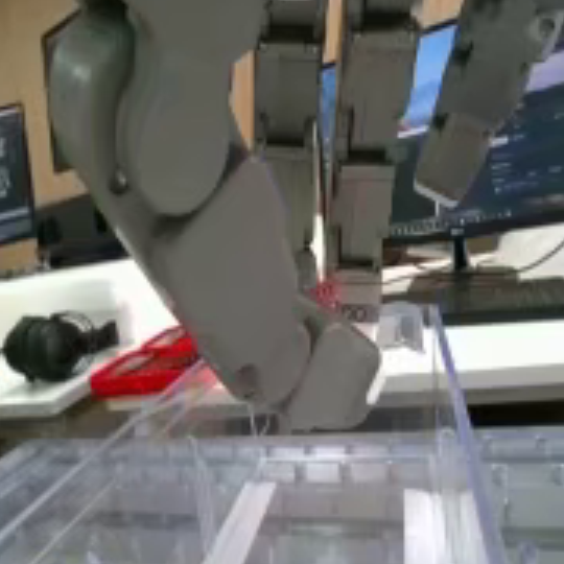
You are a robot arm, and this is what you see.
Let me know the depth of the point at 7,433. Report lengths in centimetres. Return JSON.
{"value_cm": 70.5}
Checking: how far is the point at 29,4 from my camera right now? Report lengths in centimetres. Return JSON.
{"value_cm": 317.6}
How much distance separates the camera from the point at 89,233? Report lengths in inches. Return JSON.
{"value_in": 42.0}
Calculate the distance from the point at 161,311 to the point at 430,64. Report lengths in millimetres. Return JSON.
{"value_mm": 715}
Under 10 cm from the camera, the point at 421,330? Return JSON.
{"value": false}
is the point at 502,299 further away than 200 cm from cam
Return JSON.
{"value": false}
